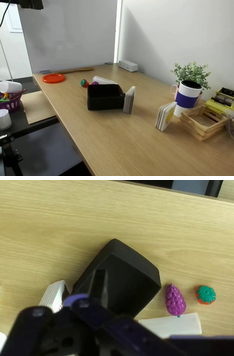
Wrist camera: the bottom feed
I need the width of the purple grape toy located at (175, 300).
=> In reality, the purple grape toy located at (175, 300) is 4.4 cm wide.
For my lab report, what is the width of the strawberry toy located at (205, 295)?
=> The true width of the strawberry toy located at (205, 295) is 4.7 cm.
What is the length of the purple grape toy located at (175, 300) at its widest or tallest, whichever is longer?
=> The longest visible dimension of the purple grape toy located at (175, 300) is 7.6 cm.
